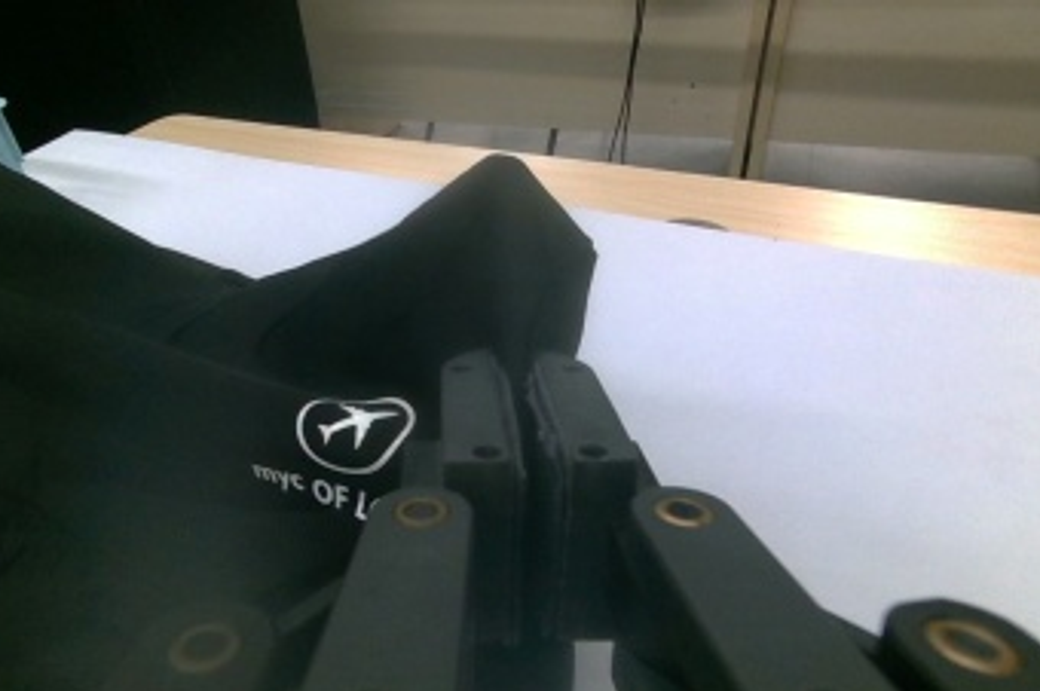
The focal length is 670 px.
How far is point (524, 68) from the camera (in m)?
1.435
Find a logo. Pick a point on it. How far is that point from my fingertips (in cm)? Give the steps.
Where the fingertips would meet: pixel (504, 404), depth ≈ 11.2 cm
Logo: pixel (350, 432), depth ≈ 13.7 cm
Ahead = object depth - fingertip depth = 13.7 - 11.2 = 2.5 cm
Right of the fingertips ≈ -3.0 cm
Down from the fingertips ≈ 0.7 cm
Distance = √(ahead² + right² + down²) = √(2.5² + (-3.0)² + 0.7²) = 4.0 cm
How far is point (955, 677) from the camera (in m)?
0.049
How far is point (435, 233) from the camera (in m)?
0.139
